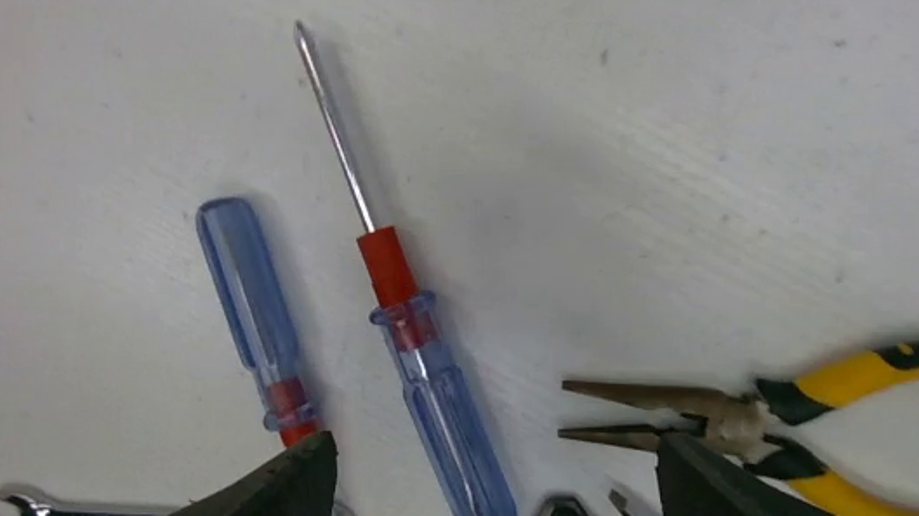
Need the left-right offset of the yellow pliers seen at (730, 424) wrt the fingertips. [cm] A rough figure will do. -> right 8 centimetres
how far in front of the tool tip is the yellow pliers seen at (730, 424), along the approach
[cm] A rough figure will do. -> ~5 centimetres
